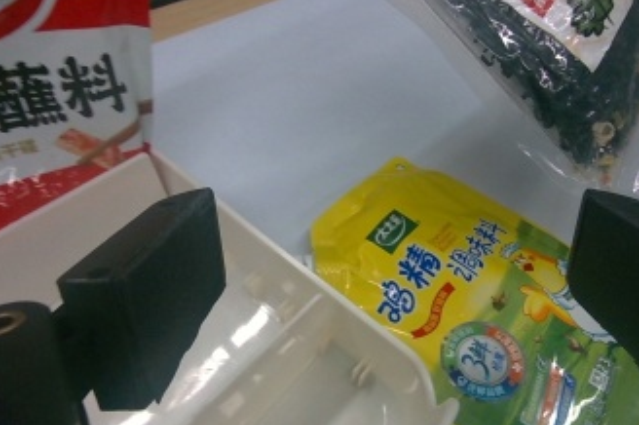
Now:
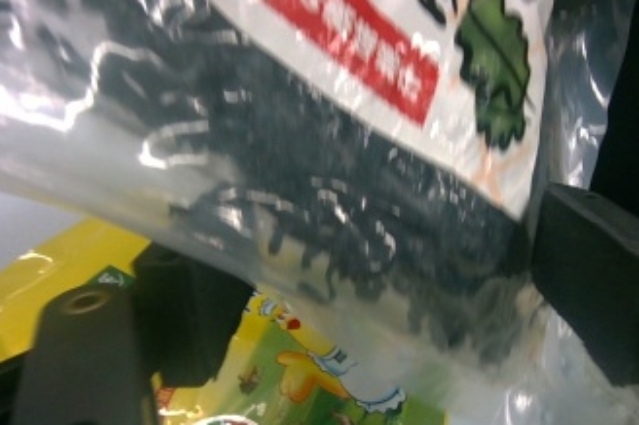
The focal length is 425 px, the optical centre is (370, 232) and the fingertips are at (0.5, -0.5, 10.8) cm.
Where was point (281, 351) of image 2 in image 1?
[522, 284]
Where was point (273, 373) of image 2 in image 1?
[517, 298]
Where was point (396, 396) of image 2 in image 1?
[610, 335]
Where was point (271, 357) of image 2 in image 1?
[515, 287]
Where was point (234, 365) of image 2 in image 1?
[488, 288]
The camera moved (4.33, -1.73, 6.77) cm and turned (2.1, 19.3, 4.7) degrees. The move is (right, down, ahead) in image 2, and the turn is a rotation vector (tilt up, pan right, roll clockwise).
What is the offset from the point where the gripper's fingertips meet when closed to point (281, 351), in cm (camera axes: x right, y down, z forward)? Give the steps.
Match in image 1: (522, 284)
Lens distortion: small
Without the rotation = (522, 284) rotated by (-2.1, -19.3, -4.7) degrees = (377, 290)
Disparity in x = 377 - 281 = 96 px
Pixels from centre = 377 - 370 = 7 px
Depth = (focal length × move right - pixels from centre × move ahead) / disparity = (425 × 4.33 - 7 × 6.77) / 96 = (1840.25 - 47.39) / 96 = 1792.86 / 96 = 18.7 cm
Right of the camera = (x - centre x) × depth / focal length = (281 - 370) × 18.7 / 425 = -3.9 cm
Down from the camera = (y - centre y) × depth / focal length = (351 - 232) × 18.7 / 425 = 5.2 cm
From the fingertips = (right, down, depth) - fingertips = (-3.9, 5.2, 18.7) - (0.5, -0.5, 10.8) = (-4.4, 5.7, 7.9) cm
Between the fingers? no
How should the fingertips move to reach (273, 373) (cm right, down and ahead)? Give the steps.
Match in image 1: (517, 298)
Lens distortion: small
Without the rotation = (517, 298) rotated by (-2.1, -19.3, -4.7) degrees = (374, 304)
Disparity in x = 374 - 273 = 101 px
Pixels from centre = 374 - 370 = 4 px
Depth = (focal length × move right - pixels from centre × move ahead) / disparity = (425 × 4.33 - 4 × 6.77) / 101 = (1840.25 - 27.08) / 101 = 1813.17 / 101 = 18.0 cm
Right of the camera = (x - centre x) × depth / focal length = (273 - 370) × 18.0 / 425 = -4.1 cm
Down from the camera = (y - centre y) × depth / focal length = (373 - 232) × 18.0 / 425 = 6.0 cm
From the fingertips = (right, down, depth) - fingertips = (-4.1, 6.0, 18.0) - (0.5, -0.5, 10.8) = (-4.6, 6.5, 7.2) cm
Between the fingers? no
